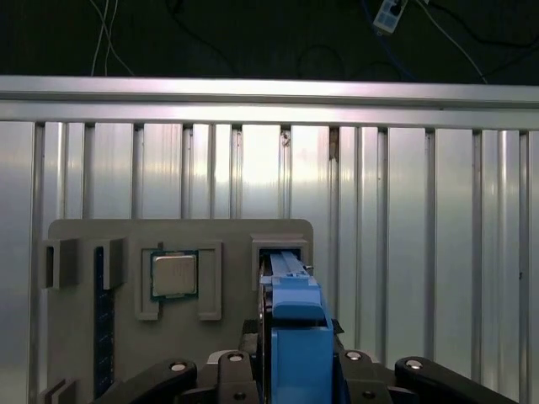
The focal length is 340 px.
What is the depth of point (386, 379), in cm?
11.1
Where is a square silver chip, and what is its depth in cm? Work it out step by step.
Pixel: (173, 269)
Edges: (152, 275), (195, 275)
Size in pixels = 195 - 152 = 43 px
Actual size ≈ 3.1 cm
Depth = focal length × actual size / size in pixels = 340 × 3.1 / 43 = 24.5 cm
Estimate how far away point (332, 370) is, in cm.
11.5
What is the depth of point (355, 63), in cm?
111.6
